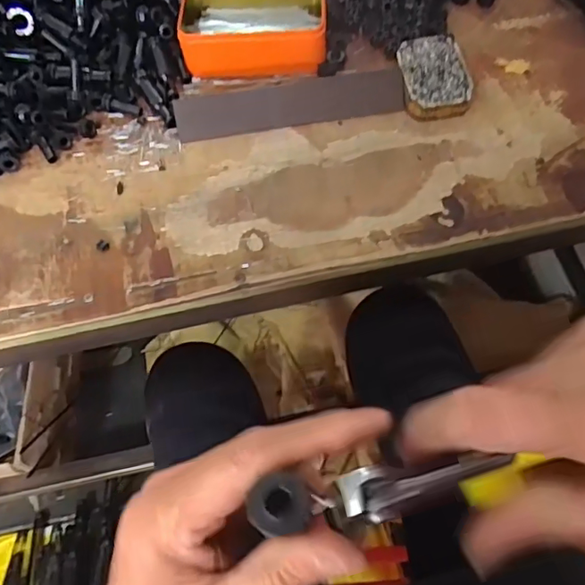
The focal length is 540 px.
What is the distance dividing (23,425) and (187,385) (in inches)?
22.85

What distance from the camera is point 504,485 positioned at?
7.72 inches

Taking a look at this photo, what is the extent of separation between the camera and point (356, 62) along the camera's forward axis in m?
0.55

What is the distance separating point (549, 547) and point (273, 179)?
379 mm

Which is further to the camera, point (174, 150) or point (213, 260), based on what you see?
point (174, 150)

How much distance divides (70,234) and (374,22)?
0.37 meters

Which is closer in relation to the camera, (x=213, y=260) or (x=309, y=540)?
(x=309, y=540)

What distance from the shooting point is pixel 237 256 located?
1.501 feet

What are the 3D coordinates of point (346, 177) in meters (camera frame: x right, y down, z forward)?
(0.049, -0.105, 0.492)

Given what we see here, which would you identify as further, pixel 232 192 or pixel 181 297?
pixel 232 192

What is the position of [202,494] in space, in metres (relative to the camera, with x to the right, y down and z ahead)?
(-0.030, 0.068, 0.178)

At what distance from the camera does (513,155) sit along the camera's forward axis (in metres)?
0.48

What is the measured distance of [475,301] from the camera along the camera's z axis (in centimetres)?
113.3

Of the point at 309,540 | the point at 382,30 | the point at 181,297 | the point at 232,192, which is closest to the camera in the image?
the point at 309,540

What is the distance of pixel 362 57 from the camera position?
1.803ft

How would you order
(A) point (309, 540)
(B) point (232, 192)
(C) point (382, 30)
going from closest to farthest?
(A) point (309, 540), (B) point (232, 192), (C) point (382, 30)

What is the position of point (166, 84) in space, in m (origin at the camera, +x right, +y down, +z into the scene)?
(-0.124, -0.205, 0.535)

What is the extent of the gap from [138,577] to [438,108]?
0.45 meters

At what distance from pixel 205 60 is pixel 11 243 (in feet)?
0.84

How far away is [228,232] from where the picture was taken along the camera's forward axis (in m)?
0.47

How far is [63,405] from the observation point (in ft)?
3.35

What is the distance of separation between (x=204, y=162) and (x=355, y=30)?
0.713 feet

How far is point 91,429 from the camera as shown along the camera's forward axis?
111.8 cm
